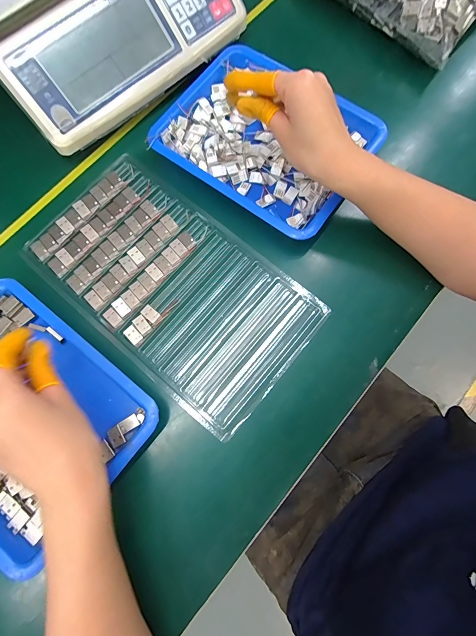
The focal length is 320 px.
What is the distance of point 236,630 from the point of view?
0.996 m

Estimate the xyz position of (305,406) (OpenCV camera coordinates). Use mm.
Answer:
(65, 85, 304)

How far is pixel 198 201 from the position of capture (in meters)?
0.357

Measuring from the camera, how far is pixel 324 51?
0.442 meters

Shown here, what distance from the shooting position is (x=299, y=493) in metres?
0.438

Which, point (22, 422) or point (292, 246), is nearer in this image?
point (22, 422)

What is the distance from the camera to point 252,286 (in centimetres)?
33.3

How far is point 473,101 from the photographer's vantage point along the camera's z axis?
384 mm

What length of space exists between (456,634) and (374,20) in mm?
596

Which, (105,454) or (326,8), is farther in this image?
(326,8)

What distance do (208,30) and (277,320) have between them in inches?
13.46

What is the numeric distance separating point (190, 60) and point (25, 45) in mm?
165

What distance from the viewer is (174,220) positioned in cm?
34.4

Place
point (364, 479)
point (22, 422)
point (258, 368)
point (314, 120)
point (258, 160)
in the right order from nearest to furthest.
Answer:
point (22, 422)
point (314, 120)
point (258, 368)
point (258, 160)
point (364, 479)

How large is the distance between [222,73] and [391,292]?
0.317 metres

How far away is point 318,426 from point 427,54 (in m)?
0.441

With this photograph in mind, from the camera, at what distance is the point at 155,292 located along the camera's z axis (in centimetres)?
32.7

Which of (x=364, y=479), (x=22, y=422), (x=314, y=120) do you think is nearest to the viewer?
(x=22, y=422)

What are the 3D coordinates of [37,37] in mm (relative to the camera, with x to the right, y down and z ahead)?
(-196, -274, 311)

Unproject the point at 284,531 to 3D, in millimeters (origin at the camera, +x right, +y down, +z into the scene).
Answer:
(61, 280, 418)

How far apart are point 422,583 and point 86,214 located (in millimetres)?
451

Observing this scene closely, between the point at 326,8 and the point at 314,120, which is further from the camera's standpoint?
the point at 326,8

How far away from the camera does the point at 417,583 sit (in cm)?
24.7
